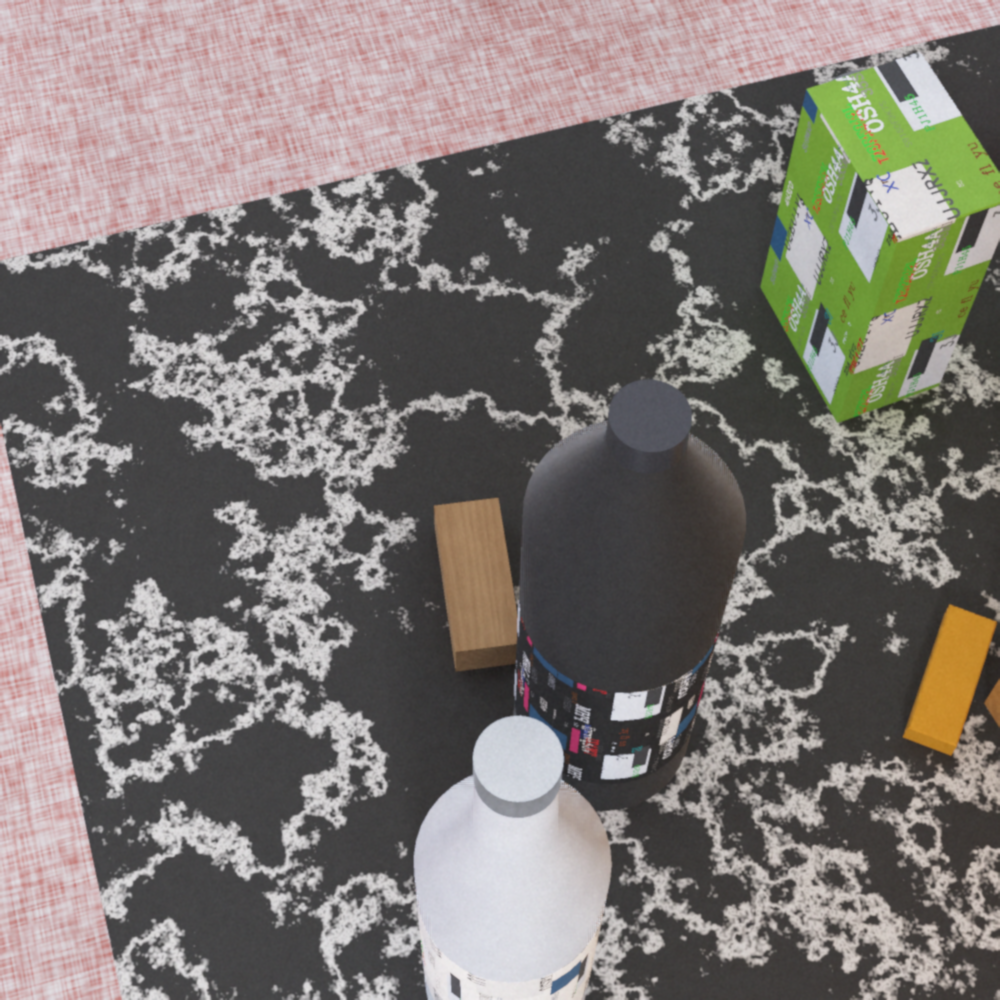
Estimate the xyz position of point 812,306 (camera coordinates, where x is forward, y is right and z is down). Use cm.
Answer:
(102.1, 16.6, -10.3)

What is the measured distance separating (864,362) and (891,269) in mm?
86

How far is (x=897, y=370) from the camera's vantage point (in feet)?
3.337

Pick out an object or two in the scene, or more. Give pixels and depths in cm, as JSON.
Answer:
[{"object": "bottle", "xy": [625, 592], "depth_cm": 73.0}]

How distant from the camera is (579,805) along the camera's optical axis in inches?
28.78

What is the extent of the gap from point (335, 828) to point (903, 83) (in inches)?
17.93

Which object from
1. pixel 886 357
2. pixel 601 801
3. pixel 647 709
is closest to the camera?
pixel 647 709

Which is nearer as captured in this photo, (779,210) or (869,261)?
(869,261)

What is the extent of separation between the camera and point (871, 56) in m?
1.164

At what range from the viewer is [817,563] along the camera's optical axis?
3.302 feet

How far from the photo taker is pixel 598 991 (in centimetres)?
90.2

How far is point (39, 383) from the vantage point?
1.052m

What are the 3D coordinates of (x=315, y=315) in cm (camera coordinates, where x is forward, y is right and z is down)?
(107.4, -10.3, -10.3)

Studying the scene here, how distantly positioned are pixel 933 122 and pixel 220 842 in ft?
1.603

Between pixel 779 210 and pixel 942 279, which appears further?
pixel 779 210

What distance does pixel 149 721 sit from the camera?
0.962 metres

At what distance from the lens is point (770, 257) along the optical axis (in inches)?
41.53

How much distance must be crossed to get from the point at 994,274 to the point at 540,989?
1.727ft
